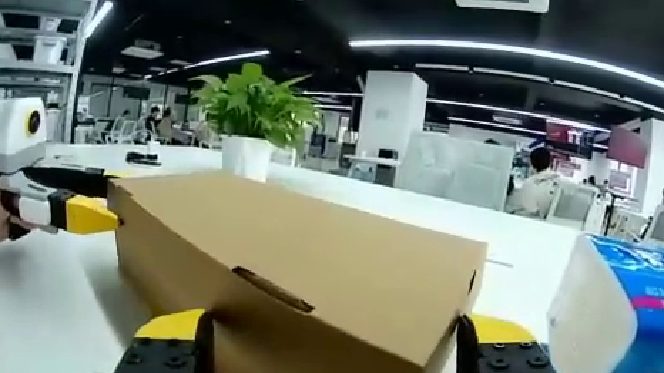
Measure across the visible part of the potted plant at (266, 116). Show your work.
Actual size ≈ 28.0 cm
Opposite edges: (217, 133), (311, 102)
Size in pixels = √((311 - 217)² + (133 - 102)²) = 99 px
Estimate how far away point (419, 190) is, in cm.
116.4
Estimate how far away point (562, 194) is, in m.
1.891
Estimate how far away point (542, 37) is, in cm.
267.8
